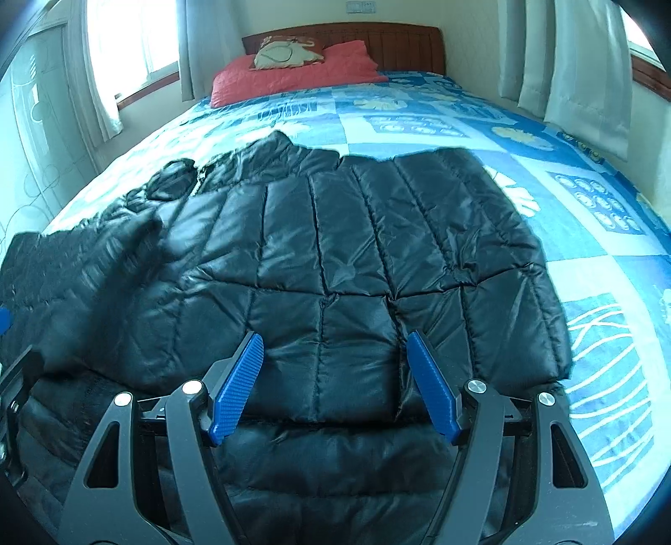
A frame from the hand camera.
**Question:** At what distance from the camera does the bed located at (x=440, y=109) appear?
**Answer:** 492 mm

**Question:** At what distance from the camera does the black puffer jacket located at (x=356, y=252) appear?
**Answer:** 149 mm

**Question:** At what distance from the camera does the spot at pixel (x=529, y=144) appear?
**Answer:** 336 mm

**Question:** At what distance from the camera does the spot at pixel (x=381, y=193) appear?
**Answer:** 182 mm

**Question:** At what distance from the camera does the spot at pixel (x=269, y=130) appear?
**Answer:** 422 mm

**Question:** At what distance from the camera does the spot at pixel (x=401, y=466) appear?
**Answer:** 77 mm

